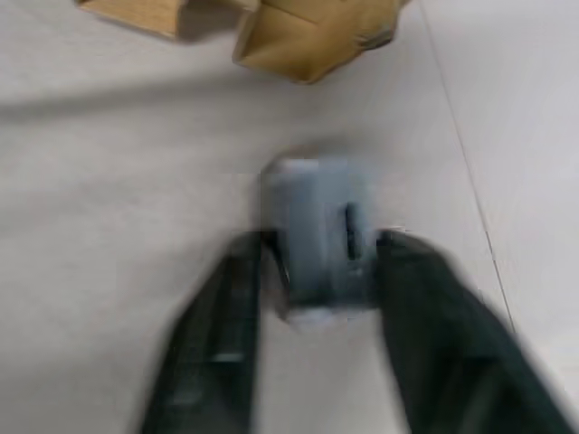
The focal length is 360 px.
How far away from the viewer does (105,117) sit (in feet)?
0.328

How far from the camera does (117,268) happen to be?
0.098 metres

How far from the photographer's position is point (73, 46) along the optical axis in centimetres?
9.9

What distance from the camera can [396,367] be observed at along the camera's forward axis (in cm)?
8.1

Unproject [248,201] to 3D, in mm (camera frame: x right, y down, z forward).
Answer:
(-12, -4, 113)

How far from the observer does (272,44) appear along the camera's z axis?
0.104 metres

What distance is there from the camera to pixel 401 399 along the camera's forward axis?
3.15 inches

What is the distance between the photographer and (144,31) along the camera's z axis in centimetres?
10.5

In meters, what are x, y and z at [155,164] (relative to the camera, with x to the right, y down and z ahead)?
(-0.038, -0.015, 0.104)

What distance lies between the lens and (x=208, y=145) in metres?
0.110

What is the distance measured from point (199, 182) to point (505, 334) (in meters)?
0.085

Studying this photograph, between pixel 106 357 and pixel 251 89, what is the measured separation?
0.089 m

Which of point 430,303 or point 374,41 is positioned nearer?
point 430,303

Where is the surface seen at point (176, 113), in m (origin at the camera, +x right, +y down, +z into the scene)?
(-0.033, -0.030, 0.107)

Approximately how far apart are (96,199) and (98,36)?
0.046m

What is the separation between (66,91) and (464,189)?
0.465 ft

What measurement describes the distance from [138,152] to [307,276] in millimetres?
60

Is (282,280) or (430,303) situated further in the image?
(282,280)

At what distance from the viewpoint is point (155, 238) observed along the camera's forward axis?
0.103m

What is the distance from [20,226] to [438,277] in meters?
0.101

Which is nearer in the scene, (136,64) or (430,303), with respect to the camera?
(430,303)
